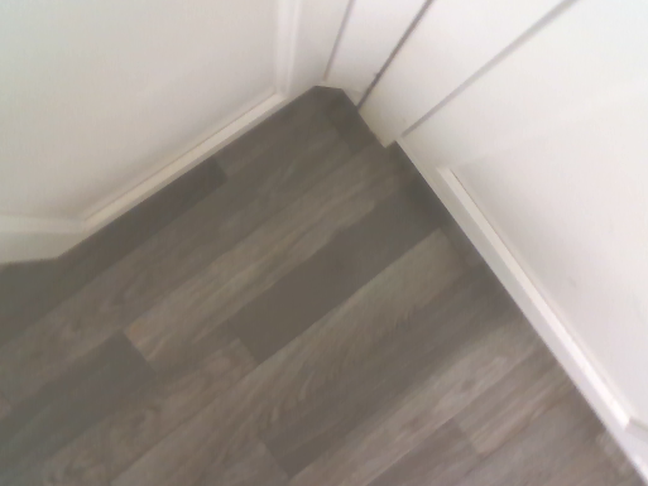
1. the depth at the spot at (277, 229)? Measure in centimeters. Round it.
90 centimeters.
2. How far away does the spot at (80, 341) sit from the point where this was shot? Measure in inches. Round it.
35 inches.
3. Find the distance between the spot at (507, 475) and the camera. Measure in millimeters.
925 millimeters.
